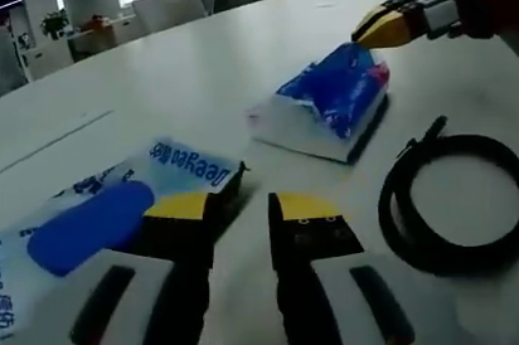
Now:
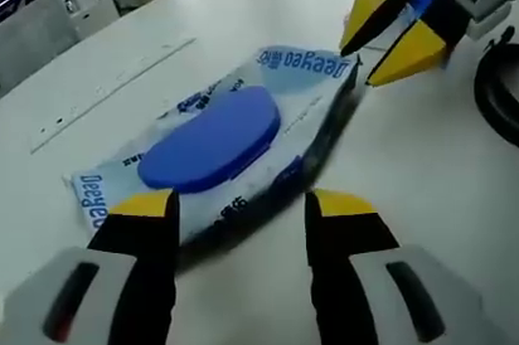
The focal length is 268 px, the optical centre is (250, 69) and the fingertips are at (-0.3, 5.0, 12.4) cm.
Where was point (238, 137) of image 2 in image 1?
[113, 232]
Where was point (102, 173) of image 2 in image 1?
[2, 238]
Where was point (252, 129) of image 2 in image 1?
[123, 226]
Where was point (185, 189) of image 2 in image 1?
[61, 275]
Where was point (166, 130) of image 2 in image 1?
[59, 210]
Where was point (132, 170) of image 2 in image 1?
[24, 243]
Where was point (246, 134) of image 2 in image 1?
[119, 230]
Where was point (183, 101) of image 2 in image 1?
[79, 182]
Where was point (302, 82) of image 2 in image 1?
[183, 184]
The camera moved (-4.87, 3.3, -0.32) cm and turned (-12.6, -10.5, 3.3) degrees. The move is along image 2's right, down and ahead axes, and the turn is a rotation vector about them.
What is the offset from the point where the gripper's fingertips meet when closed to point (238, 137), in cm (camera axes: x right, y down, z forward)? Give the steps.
In image 1: (113, 232)
Lens distortion: too large to triangulate
Depth ≈ 16.1 cm
Right of the camera = (x - centre x) · depth / focal length = (238 - 250) · 16.1 / 268 = -0.7 cm
Down from the camera = (y - centre y) · depth / focal length = (137 - 69) · 16.1 / 268 = 4.1 cm
Offset = (right, down, depth) - fingertips = (-0.7, 4.1, 16.1) - (-0.3, 5.0, 12.4) = (-0.4, -0.9, 3.7) cm
If I closed now, would that point be between the fingertips? no
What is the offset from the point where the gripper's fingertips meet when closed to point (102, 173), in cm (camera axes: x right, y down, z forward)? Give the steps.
In image 1: (2, 238)
Lens distortion: too large to triangulate
Depth ≈ 16.4 cm
Right of the camera ≈ -10.9 cm
Down from the camera ≈ 7.6 cm
Offset = (right, down, depth) - fingertips = (-10.9, 7.6, 16.4) - (-0.3, 5.0, 12.4) = (-10.6, 2.6, 4.0) cm
If I closed now, would that point be between the fingertips? no
